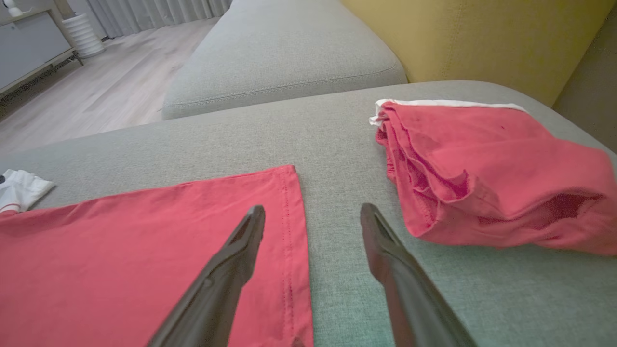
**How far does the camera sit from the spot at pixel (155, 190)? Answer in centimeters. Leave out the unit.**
21.4

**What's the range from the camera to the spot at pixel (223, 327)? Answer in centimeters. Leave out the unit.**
6.5

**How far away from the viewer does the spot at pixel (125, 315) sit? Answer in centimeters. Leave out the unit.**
14.8

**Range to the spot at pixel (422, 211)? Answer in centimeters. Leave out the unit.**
15.3

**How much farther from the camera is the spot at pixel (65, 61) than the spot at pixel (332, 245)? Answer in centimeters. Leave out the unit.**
206.3

